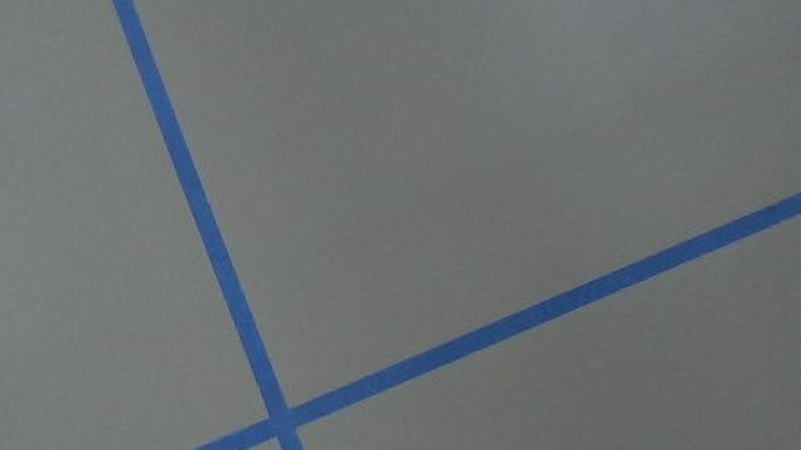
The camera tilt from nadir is 11 degrees.
